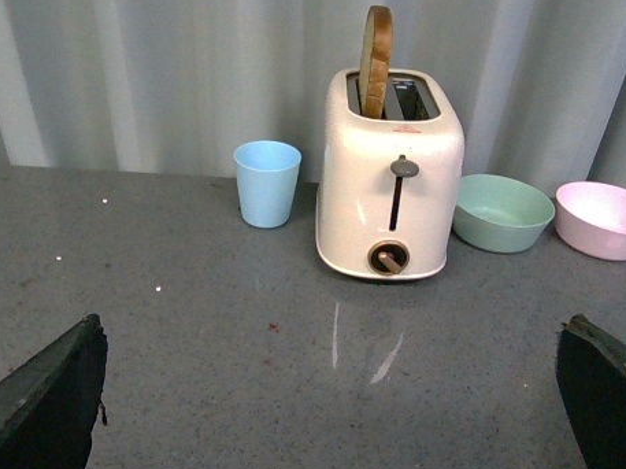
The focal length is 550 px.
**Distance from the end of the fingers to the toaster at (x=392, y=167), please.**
37.5cm

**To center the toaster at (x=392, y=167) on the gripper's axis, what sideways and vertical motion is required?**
8.6cm to the right, 12.3cm down

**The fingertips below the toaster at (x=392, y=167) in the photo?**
yes

